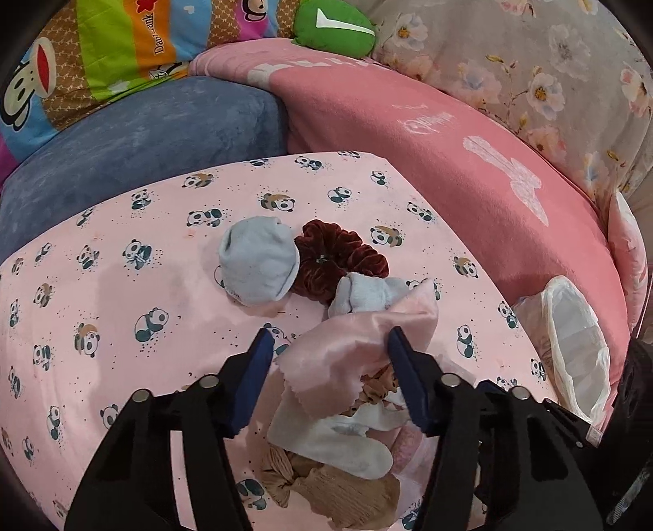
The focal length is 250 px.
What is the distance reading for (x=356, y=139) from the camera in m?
0.414

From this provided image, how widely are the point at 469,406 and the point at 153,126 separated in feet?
1.803

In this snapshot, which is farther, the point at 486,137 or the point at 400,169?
the point at 486,137

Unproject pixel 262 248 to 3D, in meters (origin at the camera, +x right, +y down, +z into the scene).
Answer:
(-0.040, -0.011, 0.139)

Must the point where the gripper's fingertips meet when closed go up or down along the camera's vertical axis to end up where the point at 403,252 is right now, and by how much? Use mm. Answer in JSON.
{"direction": "up", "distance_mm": 50}

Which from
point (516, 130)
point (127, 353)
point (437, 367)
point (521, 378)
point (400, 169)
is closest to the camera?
point (437, 367)

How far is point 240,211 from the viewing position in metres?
0.227

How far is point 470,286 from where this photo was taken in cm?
24.2

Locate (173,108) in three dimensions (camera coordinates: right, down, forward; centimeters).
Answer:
(-33.6, -33.5, 37.2)

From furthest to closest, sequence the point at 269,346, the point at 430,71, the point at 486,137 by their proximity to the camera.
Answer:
the point at 430,71 > the point at 486,137 > the point at 269,346

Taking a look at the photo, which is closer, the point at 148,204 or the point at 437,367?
the point at 437,367

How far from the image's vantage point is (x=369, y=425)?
0.121 meters

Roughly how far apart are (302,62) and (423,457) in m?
0.796

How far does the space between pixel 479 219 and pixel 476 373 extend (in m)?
0.265

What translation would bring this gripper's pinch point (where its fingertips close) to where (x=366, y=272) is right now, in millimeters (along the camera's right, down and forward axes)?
(27, -31, 61)

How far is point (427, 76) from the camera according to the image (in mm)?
754

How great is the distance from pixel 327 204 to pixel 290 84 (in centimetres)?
37.3

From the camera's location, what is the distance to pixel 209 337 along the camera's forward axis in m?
0.158

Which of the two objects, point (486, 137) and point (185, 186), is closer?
point (185, 186)

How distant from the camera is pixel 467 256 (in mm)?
270

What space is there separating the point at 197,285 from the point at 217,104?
1.434ft

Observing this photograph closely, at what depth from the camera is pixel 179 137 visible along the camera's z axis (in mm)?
341

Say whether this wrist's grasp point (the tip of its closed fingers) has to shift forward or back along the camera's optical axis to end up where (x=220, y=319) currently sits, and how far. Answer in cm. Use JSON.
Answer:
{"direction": "forward", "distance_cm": 3.7}

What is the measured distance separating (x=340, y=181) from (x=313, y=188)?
40 mm

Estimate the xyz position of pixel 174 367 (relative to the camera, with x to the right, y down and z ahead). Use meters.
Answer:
(-0.109, 0.069, 0.138)

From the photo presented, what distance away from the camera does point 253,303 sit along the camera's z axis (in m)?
0.157

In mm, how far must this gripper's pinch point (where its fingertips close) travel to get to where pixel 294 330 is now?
54
